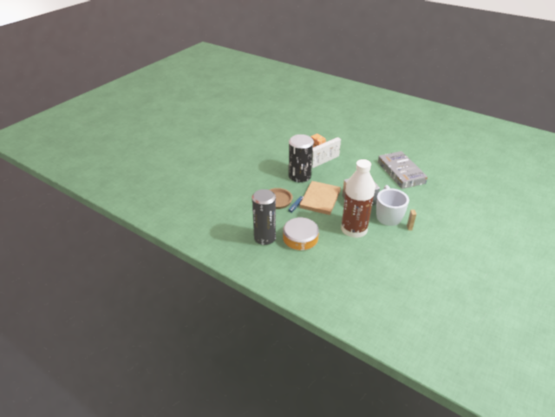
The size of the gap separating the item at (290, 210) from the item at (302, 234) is 5.5 centimetres.
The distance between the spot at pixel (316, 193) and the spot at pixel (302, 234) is 18.9 centimetres.
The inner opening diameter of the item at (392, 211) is 6.7 centimetres.
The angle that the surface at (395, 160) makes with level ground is 0 degrees.
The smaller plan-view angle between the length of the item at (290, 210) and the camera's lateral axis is 59 degrees.
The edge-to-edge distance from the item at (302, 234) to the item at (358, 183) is 6.5 centimetres.
